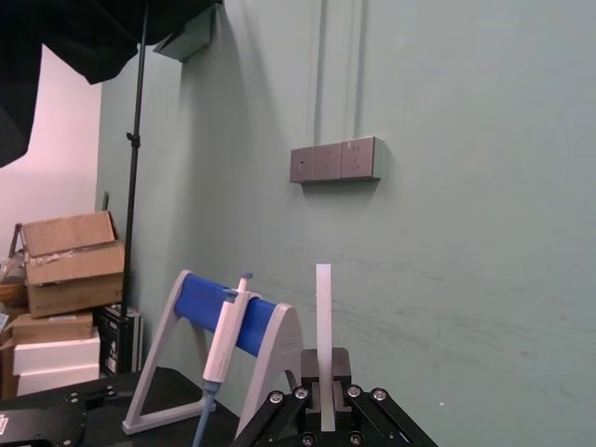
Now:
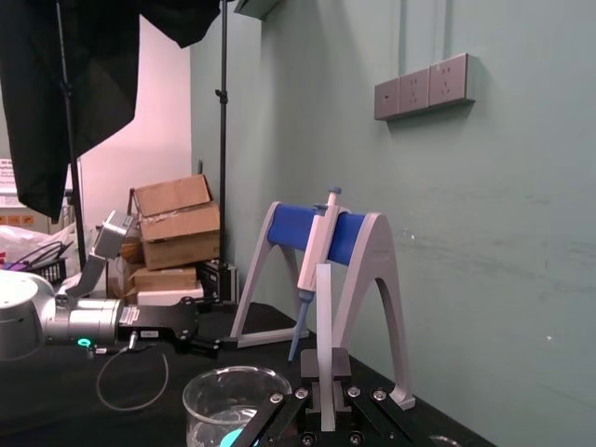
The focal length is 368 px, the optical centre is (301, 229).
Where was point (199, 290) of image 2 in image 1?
[95, 339]
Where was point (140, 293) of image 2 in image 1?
[18, 347]
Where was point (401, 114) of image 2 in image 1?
[315, 181]
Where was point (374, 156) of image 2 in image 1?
[289, 216]
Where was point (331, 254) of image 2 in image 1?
[239, 342]
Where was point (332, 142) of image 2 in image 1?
[248, 196]
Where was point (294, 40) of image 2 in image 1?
[215, 90]
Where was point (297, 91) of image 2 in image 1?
[215, 140]
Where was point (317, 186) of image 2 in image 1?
[231, 238]
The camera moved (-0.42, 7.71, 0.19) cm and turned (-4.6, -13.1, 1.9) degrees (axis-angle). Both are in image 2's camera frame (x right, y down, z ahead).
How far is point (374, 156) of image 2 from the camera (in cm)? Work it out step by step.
Match in image 1: (289, 216)
Lens distortion: small
With the camera's turn undone = (289, 216) rotated by (4.6, 13.1, -1.9) degrees = (373, 185)
Shift in y = 185 - 156 = 29 px
Pixels from centre = 185 - 229 = -44 px
Depth = (focal length · move down - pixels from centre · move ahead) / shift = (368 · 7.71 - (-44) · 0.19) / 29 = (2837.28 - (-8.36)) / 29 = 2845.64 / 29 = 98.1 cm
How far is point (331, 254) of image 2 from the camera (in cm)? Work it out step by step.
Match in image 1: (239, 342)
Lens distortion: small
With the camera's turn undone = (239, 342) rotated by (4.6, 13.1, -1.9) degrees = (327, 310)
Shift in y = 310 - 254 = 56 px
Pixels from centre = 310 - 229 = 81 px
Depth = (focal length · move down - pixels from centre · move ahead) / shift = (368 · 7.71 - 81 · 0.19) / 56 = (2837.28 - 15.39) / 56 = 2821.89 / 56 = 50.4 cm
